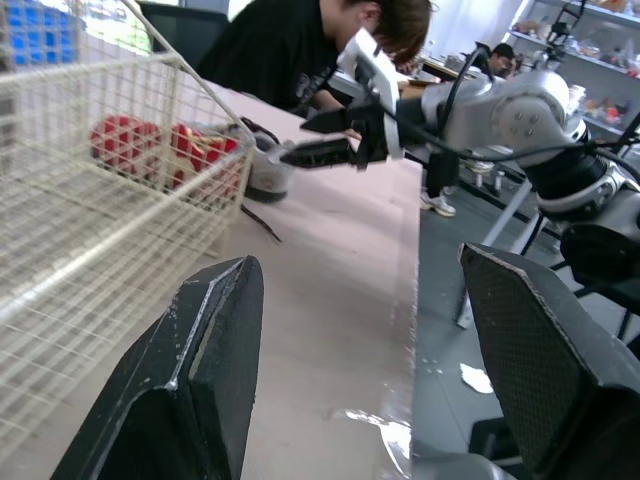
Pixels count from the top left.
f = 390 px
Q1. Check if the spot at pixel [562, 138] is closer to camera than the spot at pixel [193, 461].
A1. No

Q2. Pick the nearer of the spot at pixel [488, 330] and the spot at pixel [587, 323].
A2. The spot at pixel [587, 323]

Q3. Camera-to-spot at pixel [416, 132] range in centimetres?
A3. 33.6 centimetres

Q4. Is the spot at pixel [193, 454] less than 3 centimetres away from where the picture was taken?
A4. No

